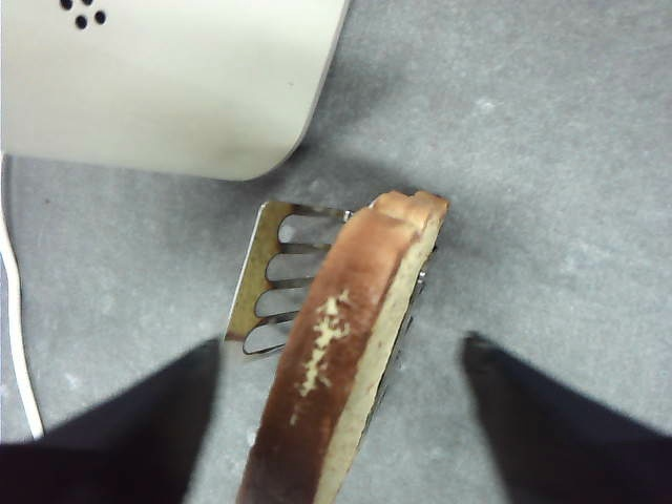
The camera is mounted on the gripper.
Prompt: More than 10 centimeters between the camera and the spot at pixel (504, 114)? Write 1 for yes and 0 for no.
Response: 1

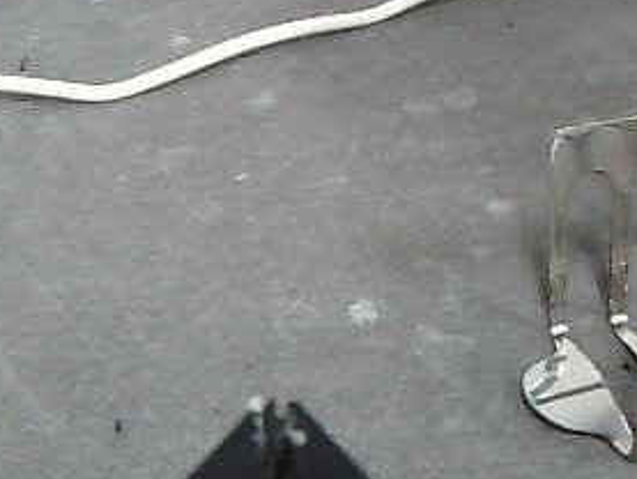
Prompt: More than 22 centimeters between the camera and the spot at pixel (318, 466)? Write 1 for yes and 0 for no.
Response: 0

